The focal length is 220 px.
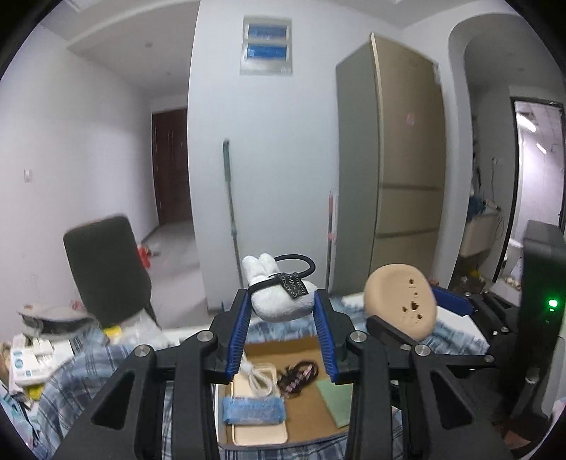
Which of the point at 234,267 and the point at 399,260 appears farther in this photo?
the point at 234,267

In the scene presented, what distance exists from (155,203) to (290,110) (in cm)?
337.4

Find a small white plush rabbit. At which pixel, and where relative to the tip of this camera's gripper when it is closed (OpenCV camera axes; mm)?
[279, 299], offset (-1, -4, -21)

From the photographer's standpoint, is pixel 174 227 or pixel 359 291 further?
pixel 174 227

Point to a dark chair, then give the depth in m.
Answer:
[106, 269], 0.716 m

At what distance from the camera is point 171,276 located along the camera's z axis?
2.084 metres

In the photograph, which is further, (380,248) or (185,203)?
(185,203)

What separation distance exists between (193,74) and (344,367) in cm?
149.7

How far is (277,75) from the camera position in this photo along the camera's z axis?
3.540ft

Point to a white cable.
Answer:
(258,379)

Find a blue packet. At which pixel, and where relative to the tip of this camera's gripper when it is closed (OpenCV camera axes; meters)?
[253,410], offset (-0.038, 0.190, 0.087)

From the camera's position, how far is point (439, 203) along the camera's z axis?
1.040m

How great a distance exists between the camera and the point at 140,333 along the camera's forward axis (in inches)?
12.84

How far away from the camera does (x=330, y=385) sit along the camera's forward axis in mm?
285

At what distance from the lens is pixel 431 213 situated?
1047 mm

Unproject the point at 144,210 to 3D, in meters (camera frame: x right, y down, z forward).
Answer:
(-2.262, -0.474, 3.007)

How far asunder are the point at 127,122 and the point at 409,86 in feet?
10.835

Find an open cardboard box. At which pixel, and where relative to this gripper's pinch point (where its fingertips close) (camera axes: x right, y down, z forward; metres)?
[301, 407], offset (0.027, 0.215, 0.121)

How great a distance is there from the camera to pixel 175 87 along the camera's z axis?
2.612 metres

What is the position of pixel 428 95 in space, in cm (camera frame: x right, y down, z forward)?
(80.1, -78.8, 79.5)

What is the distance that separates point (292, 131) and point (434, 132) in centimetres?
86.0

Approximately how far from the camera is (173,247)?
2.817 meters
